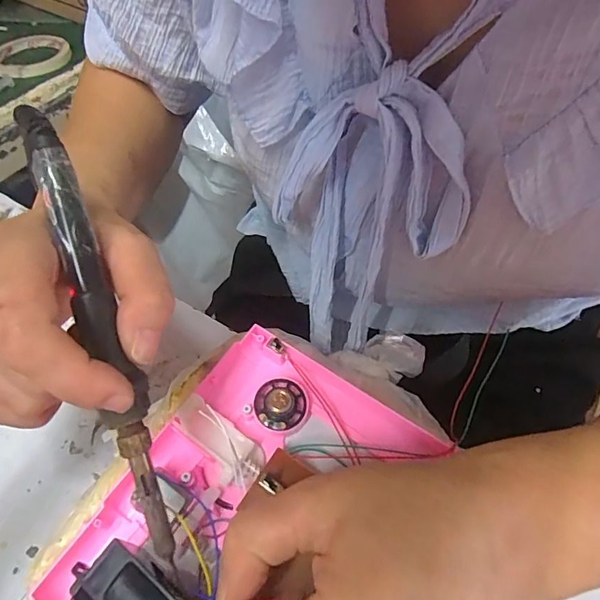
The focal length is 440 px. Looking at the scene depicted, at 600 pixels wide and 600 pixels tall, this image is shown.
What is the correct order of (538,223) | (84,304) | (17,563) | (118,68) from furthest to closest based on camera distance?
(118,68), (17,563), (538,223), (84,304)

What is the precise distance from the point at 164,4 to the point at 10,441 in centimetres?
29.2

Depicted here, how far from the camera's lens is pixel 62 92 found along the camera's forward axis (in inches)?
18.59

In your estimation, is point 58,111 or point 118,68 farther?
point 58,111

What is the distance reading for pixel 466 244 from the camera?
239 millimetres

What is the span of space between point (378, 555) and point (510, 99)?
179 mm

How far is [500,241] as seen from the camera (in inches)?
9.11

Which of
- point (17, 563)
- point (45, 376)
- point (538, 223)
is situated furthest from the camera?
point (17, 563)

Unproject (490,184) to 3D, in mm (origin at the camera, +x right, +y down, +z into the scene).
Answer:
(90, -56, 212)

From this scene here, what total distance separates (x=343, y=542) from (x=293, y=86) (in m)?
0.208

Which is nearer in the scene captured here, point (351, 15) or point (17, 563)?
point (351, 15)

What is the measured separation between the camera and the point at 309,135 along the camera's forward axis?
215 mm

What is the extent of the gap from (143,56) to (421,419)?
29.2 cm

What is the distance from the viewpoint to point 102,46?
0.306m

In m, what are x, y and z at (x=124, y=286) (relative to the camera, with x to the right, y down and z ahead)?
(-0.072, -0.006, 0.176)

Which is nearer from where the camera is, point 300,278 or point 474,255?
point 474,255

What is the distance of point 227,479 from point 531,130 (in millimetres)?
213

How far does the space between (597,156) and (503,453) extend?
0.128 meters

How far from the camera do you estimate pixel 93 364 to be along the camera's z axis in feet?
0.500

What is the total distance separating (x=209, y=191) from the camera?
2.568 ft

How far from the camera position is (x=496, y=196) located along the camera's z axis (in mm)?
214

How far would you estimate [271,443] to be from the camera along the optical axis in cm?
24.3

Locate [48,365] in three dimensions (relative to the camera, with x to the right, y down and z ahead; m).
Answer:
(-0.084, 0.021, 0.144)
